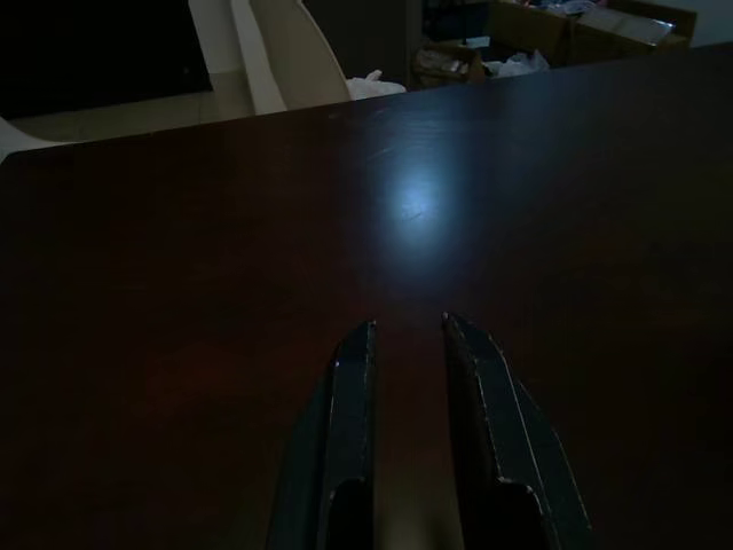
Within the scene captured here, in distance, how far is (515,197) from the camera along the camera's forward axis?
0.304 meters

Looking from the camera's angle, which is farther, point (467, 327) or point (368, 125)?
point (368, 125)

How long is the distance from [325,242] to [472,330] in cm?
19.3

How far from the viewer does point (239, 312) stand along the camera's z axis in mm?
244

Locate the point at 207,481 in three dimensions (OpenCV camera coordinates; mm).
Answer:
(-61, 78, 176)

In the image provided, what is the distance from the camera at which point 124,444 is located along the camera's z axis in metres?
0.189

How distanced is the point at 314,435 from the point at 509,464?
30mm

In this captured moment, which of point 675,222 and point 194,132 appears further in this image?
point 194,132

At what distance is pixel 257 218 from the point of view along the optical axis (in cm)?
30.8

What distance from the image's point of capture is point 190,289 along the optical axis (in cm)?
25.8

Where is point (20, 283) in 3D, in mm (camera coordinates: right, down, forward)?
(-200, 5, 267)

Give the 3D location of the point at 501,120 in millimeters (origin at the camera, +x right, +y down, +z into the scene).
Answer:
(112, -131, 398)

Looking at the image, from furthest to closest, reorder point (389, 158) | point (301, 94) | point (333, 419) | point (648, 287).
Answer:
point (301, 94)
point (389, 158)
point (648, 287)
point (333, 419)

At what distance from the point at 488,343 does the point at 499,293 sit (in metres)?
0.151

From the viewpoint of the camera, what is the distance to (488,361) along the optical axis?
0.280 ft

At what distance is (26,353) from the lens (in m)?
0.228

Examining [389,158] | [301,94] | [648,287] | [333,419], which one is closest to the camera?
[333,419]

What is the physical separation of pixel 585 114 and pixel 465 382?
38.6 centimetres

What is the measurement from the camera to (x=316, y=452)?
0.071 meters

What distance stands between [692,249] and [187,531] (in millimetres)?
276

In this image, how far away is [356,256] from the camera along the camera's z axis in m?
0.269
